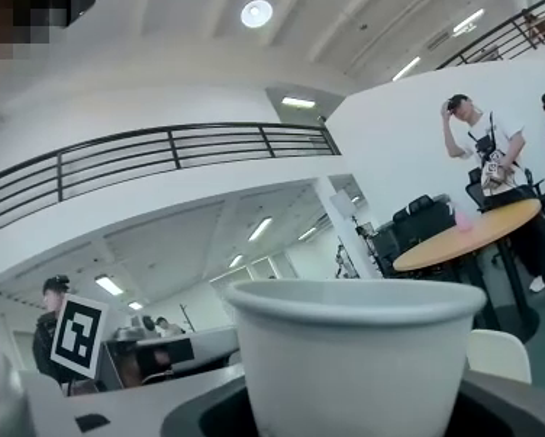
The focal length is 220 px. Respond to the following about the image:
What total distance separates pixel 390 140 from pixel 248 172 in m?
2.329

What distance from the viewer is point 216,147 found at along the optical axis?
11.497ft

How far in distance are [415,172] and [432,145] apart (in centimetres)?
49.6

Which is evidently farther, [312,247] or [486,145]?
[312,247]

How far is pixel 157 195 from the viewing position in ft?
8.696

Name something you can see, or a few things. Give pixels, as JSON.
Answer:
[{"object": "cup", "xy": [345, 399]}]

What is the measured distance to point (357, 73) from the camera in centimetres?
638.1

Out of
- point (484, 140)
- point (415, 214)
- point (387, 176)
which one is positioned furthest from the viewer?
point (387, 176)

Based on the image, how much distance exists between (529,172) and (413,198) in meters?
2.299

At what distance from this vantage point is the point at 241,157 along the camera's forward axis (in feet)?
12.049

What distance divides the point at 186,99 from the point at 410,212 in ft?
13.122

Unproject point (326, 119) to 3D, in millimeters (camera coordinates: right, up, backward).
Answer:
(1048, 2148, -4599)

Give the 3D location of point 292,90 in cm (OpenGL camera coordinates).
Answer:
(31.3, 311.3, -526.8)

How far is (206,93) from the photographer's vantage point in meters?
4.028

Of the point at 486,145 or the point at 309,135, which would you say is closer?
the point at 486,145

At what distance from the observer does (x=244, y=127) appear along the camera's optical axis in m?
3.731

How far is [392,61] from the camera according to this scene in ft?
19.604

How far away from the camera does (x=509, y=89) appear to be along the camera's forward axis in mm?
1619
